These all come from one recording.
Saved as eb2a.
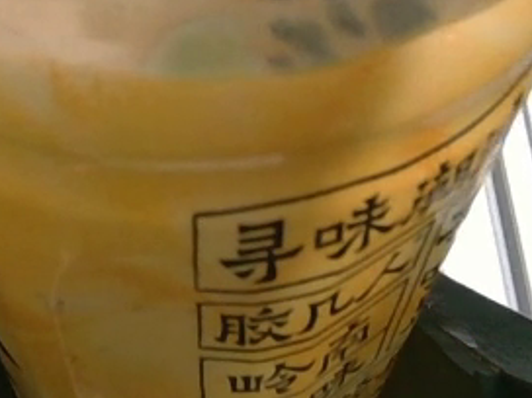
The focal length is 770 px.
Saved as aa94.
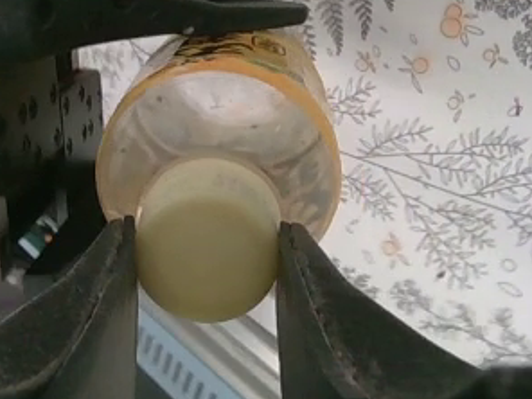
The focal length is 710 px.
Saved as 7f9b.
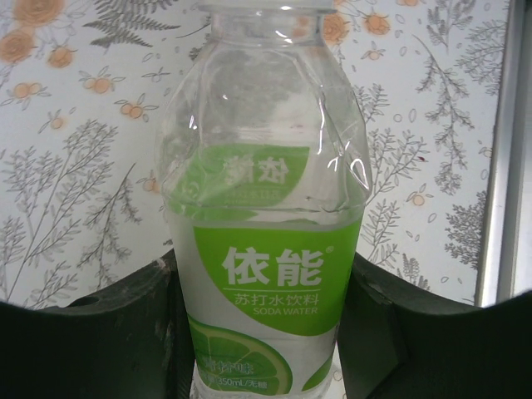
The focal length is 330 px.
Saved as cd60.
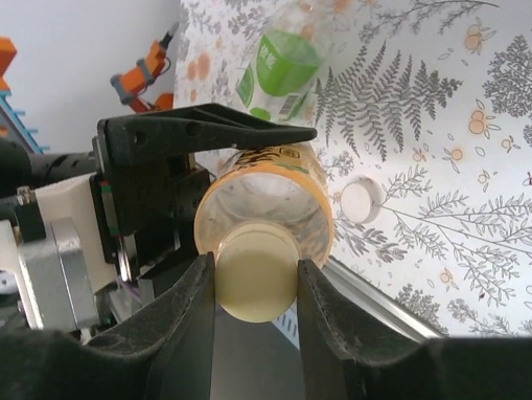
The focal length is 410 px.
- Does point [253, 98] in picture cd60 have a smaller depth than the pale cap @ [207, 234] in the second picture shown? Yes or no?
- no
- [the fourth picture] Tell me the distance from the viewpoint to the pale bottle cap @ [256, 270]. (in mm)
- 138 mm
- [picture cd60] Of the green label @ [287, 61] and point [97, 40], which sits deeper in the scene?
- point [97, 40]
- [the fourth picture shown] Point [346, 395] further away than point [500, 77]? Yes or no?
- no
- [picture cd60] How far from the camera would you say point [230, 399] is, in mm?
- 639 mm
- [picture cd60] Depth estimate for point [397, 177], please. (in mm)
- 354 mm
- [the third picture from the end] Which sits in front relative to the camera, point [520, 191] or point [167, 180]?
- point [167, 180]
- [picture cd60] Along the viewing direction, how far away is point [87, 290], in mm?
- 170 mm
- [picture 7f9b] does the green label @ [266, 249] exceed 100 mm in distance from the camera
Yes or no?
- no
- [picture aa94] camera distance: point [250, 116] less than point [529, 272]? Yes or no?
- yes
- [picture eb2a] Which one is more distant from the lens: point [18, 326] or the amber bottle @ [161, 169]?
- point [18, 326]
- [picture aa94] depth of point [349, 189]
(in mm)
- 394 mm
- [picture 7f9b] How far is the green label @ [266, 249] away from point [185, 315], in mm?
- 45 mm
